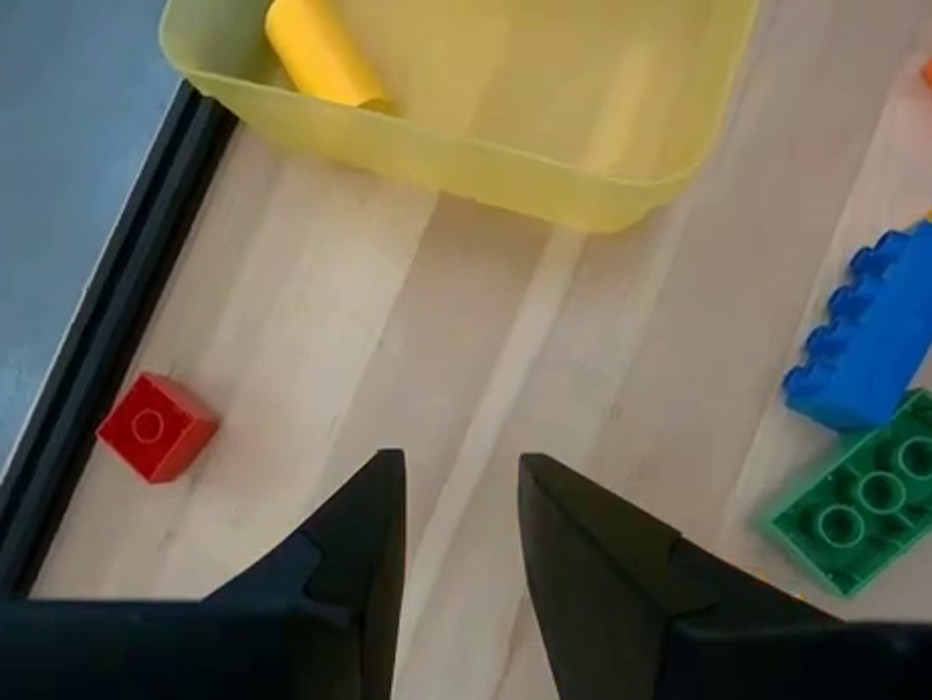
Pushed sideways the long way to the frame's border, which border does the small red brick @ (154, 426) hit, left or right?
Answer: right
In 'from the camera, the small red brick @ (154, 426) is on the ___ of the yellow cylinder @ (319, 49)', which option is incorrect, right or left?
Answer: right
